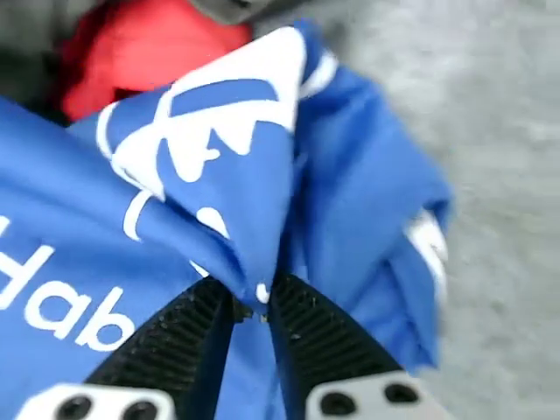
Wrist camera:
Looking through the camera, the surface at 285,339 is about 9.5 cm away.
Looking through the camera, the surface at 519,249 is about 14.3 cm away.
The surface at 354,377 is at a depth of 8.2 cm.
